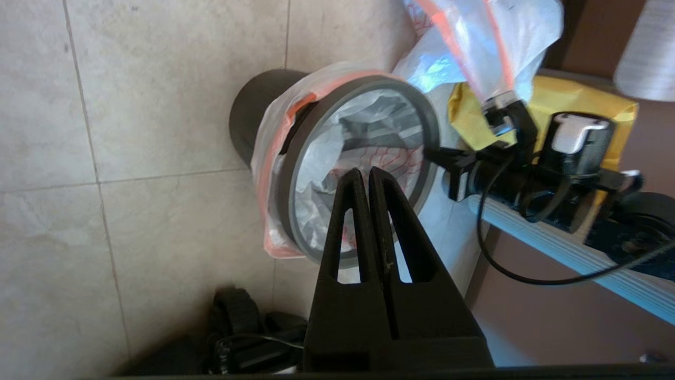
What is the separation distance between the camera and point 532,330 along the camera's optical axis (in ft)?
3.94

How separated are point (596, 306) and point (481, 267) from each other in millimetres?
380

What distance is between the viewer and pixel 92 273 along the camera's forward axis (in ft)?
1.91

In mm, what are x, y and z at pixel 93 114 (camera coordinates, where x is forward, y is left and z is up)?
(495, 357, 114)

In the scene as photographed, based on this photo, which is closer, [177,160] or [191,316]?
[177,160]

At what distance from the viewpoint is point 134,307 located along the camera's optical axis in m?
0.65

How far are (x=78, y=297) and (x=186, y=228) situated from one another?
0.21m

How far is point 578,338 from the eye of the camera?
107.8 cm

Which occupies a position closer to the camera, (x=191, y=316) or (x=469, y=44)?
(x=469, y=44)

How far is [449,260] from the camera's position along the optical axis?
1.25 metres

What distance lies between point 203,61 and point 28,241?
0.39 metres

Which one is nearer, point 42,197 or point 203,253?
point 42,197

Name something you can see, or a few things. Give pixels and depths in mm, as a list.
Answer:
- bin [253,111]: 517 mm

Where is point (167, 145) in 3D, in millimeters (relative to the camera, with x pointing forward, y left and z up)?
(564, 283, 78)

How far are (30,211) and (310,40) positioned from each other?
0.52 meters

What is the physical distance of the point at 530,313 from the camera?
119.1 centimetres

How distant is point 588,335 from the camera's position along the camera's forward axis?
1050 millimetres

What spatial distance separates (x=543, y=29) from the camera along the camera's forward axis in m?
0.55
